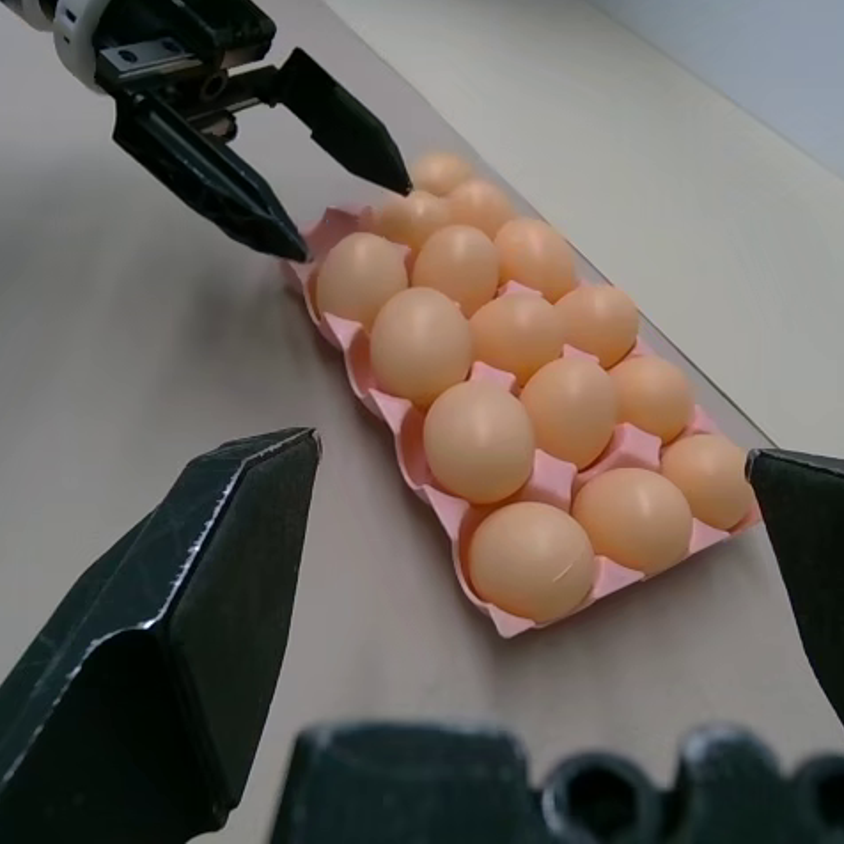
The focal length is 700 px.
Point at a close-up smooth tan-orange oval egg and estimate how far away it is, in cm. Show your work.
Pixel: (419, 334)
Endpoints: (371, 346), (470, 346)
Apparent size = 470 - 371 = 99 px
Physical size ≈ 3.8 cm
Depth = focal length × physical size / apparent size = 700 × 3.8 / 99 = 26.9 cm
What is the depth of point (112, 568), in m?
0.061
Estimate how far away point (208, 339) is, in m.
0.306
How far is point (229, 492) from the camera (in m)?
0.070
